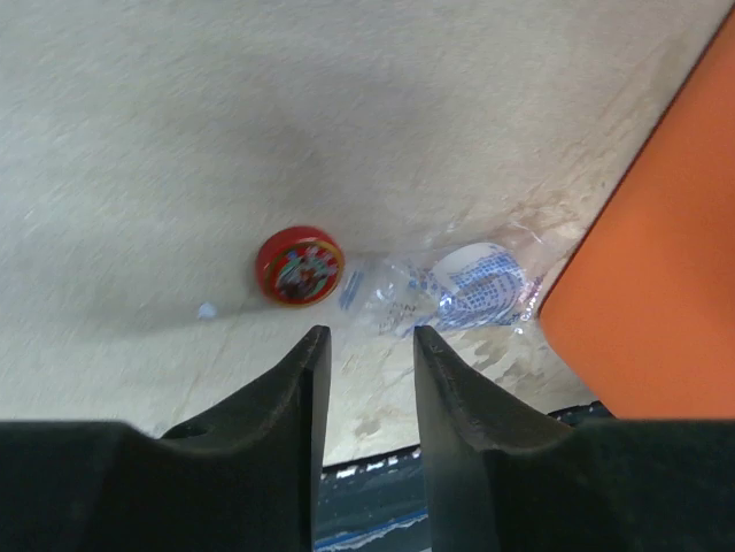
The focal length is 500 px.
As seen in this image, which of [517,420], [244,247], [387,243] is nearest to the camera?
[517,420]

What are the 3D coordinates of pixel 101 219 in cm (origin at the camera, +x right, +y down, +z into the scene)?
(-6.2, -1.3, 11.7)

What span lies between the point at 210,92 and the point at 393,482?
21.7 cm

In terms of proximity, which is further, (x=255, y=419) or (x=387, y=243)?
(x=387, y=243)

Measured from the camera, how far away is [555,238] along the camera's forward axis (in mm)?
200

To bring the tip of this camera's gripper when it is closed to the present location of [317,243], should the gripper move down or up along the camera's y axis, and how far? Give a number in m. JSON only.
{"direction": "up", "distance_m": 0.027}

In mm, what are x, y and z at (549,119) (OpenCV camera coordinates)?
(59, -50, 160)

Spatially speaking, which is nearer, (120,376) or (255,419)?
(255,419)

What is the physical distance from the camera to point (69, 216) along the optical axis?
114mm

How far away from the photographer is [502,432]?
0.071 m

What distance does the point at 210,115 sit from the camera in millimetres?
114

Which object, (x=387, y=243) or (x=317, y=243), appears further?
(x=387, y=243)

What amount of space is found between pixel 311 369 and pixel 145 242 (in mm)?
53

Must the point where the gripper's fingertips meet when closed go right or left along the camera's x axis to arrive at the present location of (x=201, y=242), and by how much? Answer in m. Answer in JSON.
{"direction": "left", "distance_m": 0.045}

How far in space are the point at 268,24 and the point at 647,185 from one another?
14.7 cm

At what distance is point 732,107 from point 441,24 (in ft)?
0.350

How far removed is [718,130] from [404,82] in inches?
4.40

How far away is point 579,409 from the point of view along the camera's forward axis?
32.5cm

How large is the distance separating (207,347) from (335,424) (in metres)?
0.079

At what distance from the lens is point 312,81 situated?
0.119 metres

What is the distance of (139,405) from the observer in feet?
0.514

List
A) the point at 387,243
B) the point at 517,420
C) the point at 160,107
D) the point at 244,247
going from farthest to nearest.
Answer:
the point at 387,243, the point at 244,247, the point at 160,107, the point at 517,420

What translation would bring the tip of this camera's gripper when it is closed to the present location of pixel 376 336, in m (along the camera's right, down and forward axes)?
(0.002, 0.005, 0.037)

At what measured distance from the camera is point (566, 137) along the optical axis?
0.550ft

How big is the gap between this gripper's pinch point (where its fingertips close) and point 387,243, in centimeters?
3.1

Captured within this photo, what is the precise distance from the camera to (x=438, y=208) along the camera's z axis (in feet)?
0.530

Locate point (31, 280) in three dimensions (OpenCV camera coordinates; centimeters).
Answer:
(-7.9, 0.1, 11.8)
